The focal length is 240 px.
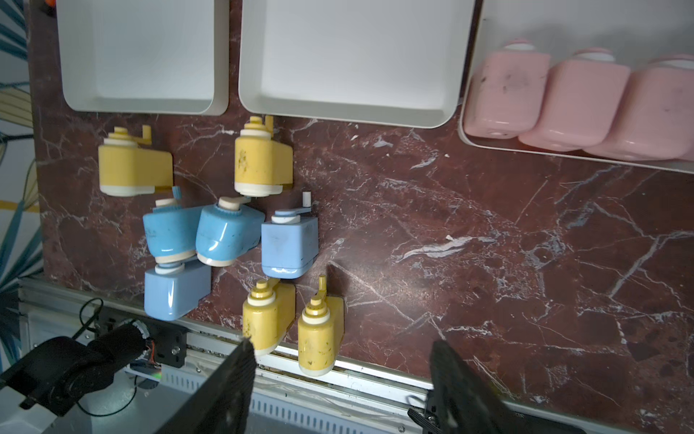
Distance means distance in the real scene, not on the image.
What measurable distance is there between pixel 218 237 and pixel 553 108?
14.66 inches

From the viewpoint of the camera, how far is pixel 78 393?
33.4 cm

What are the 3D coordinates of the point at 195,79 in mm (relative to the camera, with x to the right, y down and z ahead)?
(-223, -191, 372)

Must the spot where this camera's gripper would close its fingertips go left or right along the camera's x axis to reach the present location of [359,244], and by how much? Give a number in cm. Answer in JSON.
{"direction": "right", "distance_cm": 2.6}

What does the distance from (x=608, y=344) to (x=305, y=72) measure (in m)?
0.51

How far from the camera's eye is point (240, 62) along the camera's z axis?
31.1cm

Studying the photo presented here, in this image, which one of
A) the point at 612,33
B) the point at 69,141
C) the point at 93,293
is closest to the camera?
the point at 612,33

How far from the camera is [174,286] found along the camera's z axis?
0.34 m

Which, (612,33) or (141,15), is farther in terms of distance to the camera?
(141,15)

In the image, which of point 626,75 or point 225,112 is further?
point 225,112

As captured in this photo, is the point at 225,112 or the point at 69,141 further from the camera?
the point at 69,141

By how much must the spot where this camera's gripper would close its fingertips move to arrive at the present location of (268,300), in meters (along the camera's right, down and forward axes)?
(-0.094, 0.053, 0.218)

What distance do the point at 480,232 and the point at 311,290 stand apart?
25.1 cm

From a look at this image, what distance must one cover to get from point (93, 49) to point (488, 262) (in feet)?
2.26

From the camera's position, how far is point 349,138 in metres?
0.34

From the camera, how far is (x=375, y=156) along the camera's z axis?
13.14 inches

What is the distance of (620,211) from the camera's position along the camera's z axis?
0.932 ft

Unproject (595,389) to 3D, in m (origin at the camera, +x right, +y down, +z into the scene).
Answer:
(0.325, 0.210, 0.312)

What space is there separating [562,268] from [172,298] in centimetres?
51.6

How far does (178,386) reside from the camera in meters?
0.45

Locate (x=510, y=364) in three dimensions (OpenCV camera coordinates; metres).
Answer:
(0.230, 0.190, 0.329)

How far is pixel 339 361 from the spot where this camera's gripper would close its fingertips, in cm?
33.0

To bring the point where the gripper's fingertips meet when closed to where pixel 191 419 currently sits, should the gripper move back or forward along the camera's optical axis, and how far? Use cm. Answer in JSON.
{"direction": "back", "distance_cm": 3.4}

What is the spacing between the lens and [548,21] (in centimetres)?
27.3

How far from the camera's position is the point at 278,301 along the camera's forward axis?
325 mm

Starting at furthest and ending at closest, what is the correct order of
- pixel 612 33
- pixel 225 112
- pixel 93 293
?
pixel 93 293
pixel 225 112
pixel 612 33

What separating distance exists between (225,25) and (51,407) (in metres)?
0.52
